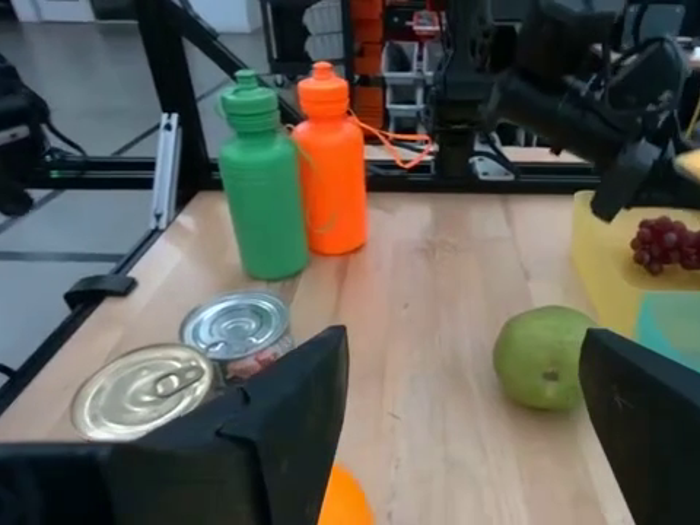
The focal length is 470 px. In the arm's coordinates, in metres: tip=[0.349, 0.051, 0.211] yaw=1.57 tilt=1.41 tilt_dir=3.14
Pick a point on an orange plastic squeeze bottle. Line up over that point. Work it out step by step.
Orange plastic squeeze bottle: pixel (328, 133)
Where the gripper would land: below the picture
Error right in the picture ≈ -0.096 m
Error up in the picture ≈ 0.373 m
Picture right, in the arm's axes = (cos(yaw), sin(yaw)) = (cos(1.57), sin(1.57)) = (0.001, 1.000)
Picture up, in the arm's axes = (-sin(yaw), cos(yaw)) = (-1.000, 0.001)
Move = error right × picture right + error up × picture up = -0.096 × (0.001, 1.000) + 0.373 × (-1.000, 0.001) = (-0.373, -0.096) m
Goal = tip + move = (0.349, 0.051) + (-0.373, -0.096) = (-0.024, -0.045) m
Length of the move = √((-0.373)² + (-0.096)²) = 0.385 m
Lined up already (within 0.02 m)? 0.385 ≥ 0.02, so no
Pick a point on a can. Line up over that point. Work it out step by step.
Can: pixel (156, 384)
Where the gripper would land: below the picture
Error right in the picture ≈ -0.186 m
Error up in the picture ≈ 0.146 m
Picture right, in the arm's axes = (cos(yaw), sin(yaw)) = (cos(1.57), sin(1.57)) = (0.001, 1.000)
Picture up, in the arm's axes = (-sin(yaw), cos(yaw)) = (-1.000, 0.001)
Move = error right × picture right + error up × picture up = -0.186 × (0.001, 1.000) + 0.146 × (-1.000, 0.001) = (-0.146, -0.186) m
Goal = tip + move = (0.349, 0.051) + (-0.146, -0.186) = (0.203, -0.135) m
Length of the move = √((-0.146)² + (-0.186)²) = 0.236 m
Lined up already (within 0.02 m)? 0.236 ≥ 0.02, so no
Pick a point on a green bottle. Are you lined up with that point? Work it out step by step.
Green bottle: pixel (257, 153)
Where the gripper would land: below the picture
Error right in the picture ≈ -0.152 m
Error up in the picture ≈ 0.323 m
Picture right, in the arm's axes = (cos(yaw), sin(yaw)) = (cos(1.57), sin(1.57)) = (0.001, 1.000)
Picture up, in the arm's axes = (-sin(yaw), cos(yaw)) = (-1.000, 0.001)
Move = error right × picture right + error up × picture up = -0.152 × (0.001, 1.000) + 0.323 × (-1.000, 0.001) = (-0.323, -0.152) m
Goal = tip + move = (0.349, 0.051) + (-0.323, -0.152) = (0.026, -0.101) m
Length of the move = √((-0.323)² + (-0.152)²) = 0.357 m
Lined up (within 0.02 m)? 0.357 ≥ 0.02, so no
